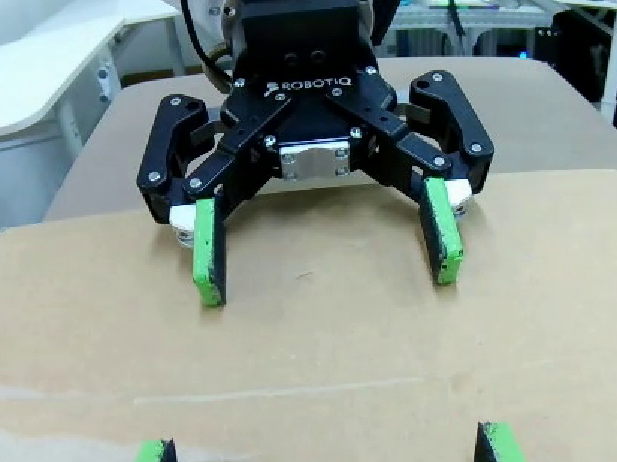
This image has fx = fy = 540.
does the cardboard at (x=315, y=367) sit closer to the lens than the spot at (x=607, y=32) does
yes
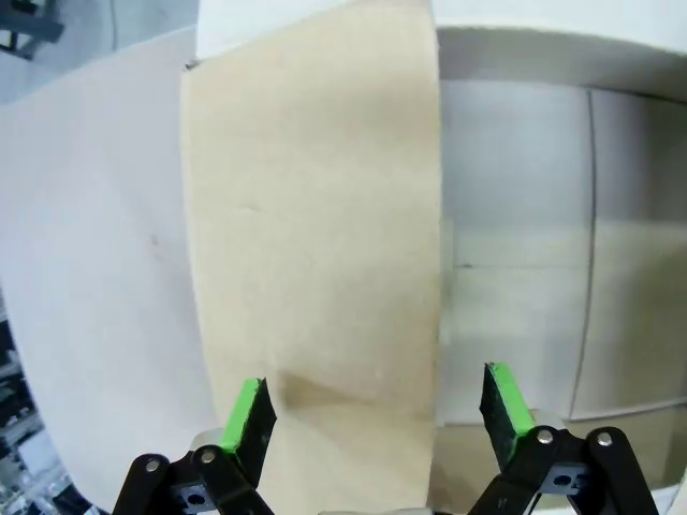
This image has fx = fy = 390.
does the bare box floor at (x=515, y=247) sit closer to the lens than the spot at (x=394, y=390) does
no
